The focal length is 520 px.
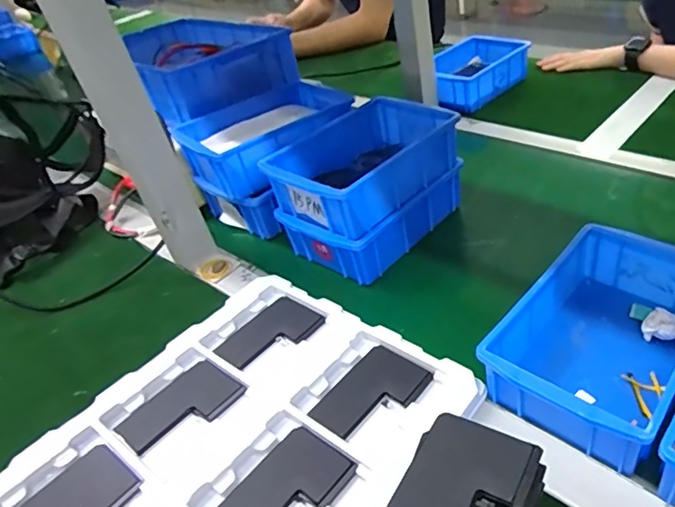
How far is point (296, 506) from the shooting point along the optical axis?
1.236 feet

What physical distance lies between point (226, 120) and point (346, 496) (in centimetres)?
51.4

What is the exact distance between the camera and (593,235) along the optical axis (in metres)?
0.47

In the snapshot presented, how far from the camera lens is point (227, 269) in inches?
25.39

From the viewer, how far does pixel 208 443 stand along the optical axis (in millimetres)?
433

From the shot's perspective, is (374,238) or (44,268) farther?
(44,268)

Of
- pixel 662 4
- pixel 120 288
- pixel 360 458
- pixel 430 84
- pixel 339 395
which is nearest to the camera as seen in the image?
pixel 360 458

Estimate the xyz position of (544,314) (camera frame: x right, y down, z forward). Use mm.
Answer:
(191, 56, 450)

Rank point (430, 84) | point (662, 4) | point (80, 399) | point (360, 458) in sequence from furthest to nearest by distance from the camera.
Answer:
point (662, 4)
point (430, 84)
point (80, 399)
point (360, 458)

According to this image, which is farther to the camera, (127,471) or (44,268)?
(44,268)

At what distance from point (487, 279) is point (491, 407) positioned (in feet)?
0.64

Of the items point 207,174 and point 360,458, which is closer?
point 360,458

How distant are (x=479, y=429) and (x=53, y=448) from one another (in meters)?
0.35

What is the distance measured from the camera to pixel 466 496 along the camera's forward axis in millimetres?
273

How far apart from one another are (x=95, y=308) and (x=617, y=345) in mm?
559

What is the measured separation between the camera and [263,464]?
0.41m

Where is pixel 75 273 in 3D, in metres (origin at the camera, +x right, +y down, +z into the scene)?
(-0.316, 0.025, 0.696)

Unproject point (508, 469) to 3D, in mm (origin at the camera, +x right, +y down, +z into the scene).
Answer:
(97, 122, 278)

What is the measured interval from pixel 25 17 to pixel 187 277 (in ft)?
6.51

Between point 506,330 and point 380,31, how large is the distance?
3.455 feet

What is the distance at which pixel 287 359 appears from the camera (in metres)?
0.49

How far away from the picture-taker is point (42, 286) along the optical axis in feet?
2.25

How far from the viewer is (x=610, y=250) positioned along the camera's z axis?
18.26 inches
